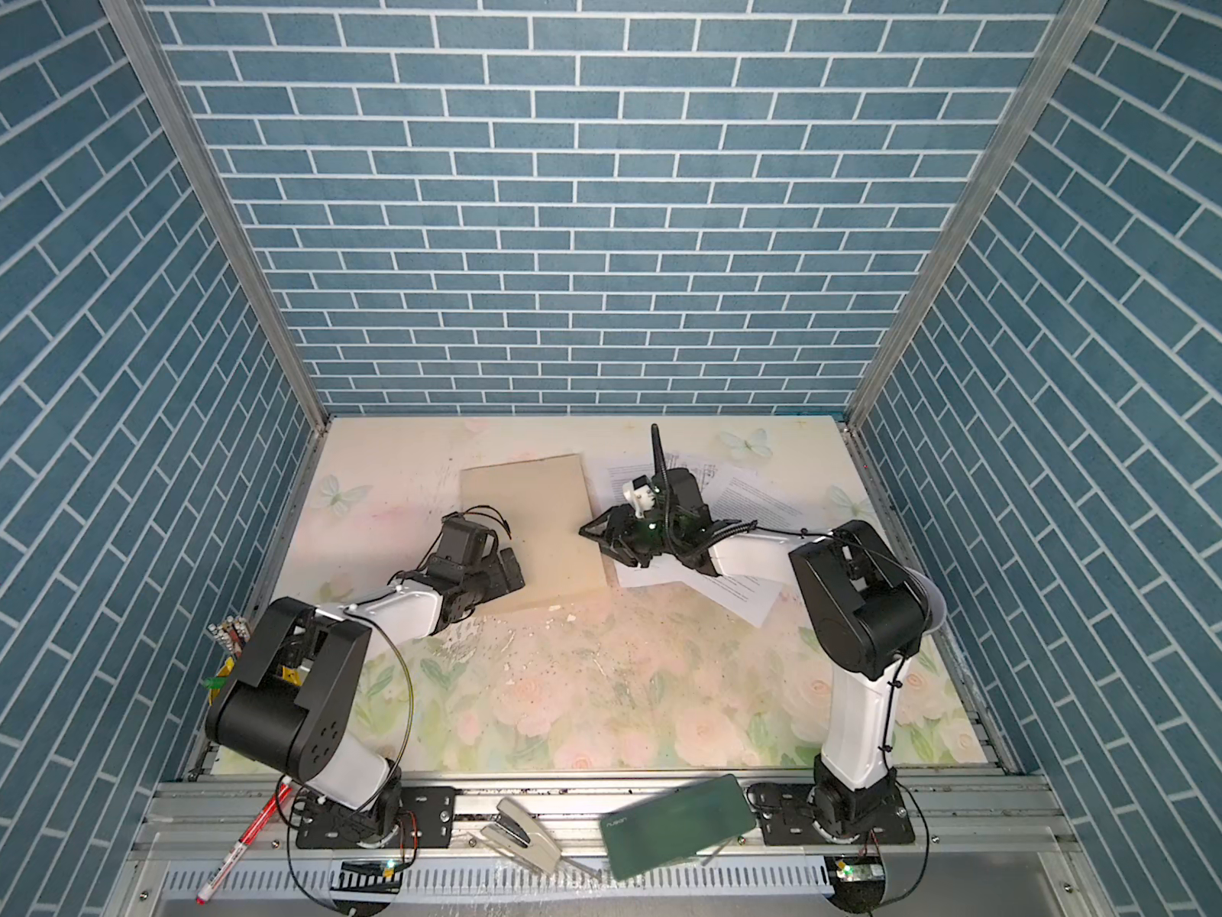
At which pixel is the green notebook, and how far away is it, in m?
(657, 831), 0.738 m
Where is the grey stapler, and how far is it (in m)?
(515, 830), 0.724 m
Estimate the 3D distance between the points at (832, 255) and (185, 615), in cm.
120.2
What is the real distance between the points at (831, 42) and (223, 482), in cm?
110.7
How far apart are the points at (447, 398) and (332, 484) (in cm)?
30.3
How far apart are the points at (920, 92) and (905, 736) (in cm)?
93.0
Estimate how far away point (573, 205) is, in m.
0.922
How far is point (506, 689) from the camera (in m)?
0.865
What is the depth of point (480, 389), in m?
1.236
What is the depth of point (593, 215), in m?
0.932
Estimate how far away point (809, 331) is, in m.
1.115
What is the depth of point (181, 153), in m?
0.829
